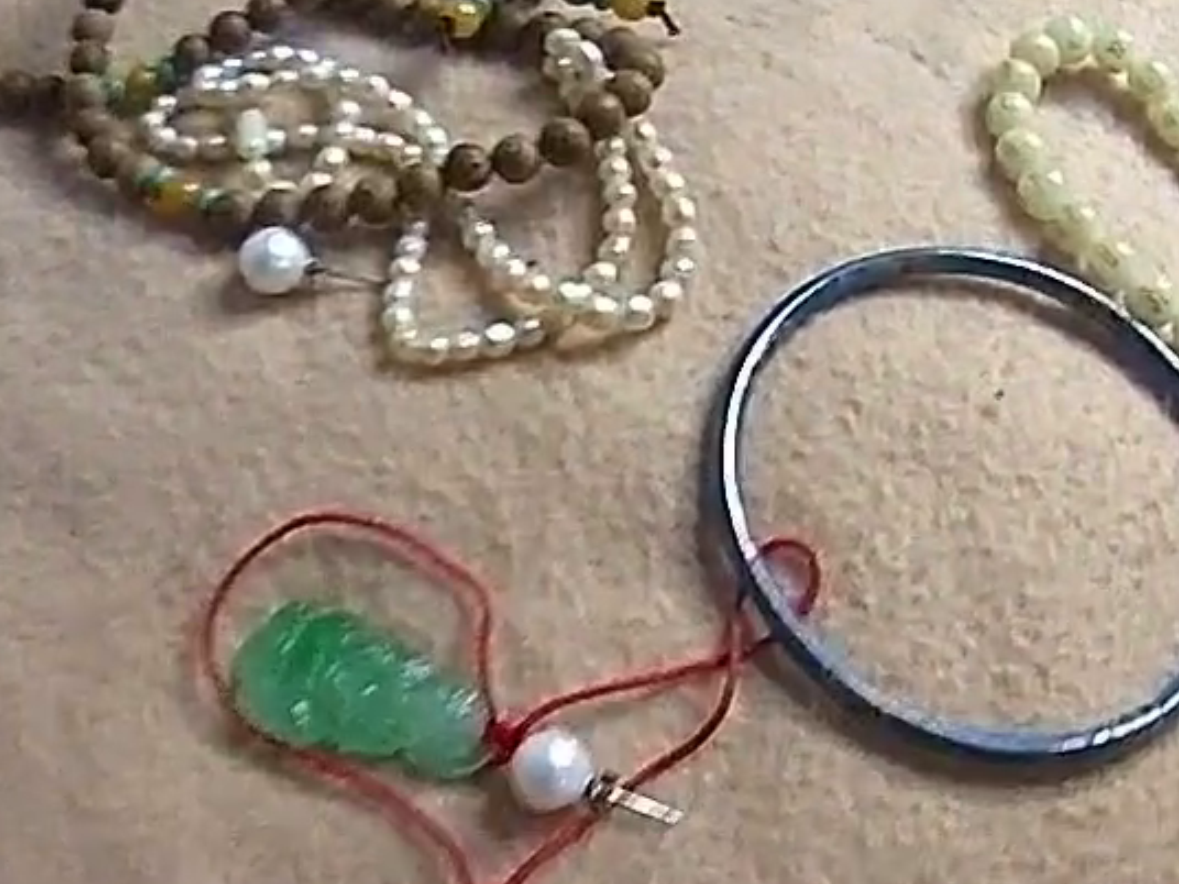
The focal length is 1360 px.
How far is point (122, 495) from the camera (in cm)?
16.5
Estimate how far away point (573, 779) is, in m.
0.142
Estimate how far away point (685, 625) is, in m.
0.152
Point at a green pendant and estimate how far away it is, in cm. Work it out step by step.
Pixel: (353, 684)
Opposite edges: (227, 656), (490, 719)
Span in pixels = sqrt((490 - 227)^2 + (719 - 656)^2) = 270 px
Real span: about 3.1 cm
Distance = focal length * real span / span in pixels = 1360 * 3.1 / 270 = 15.6 cm
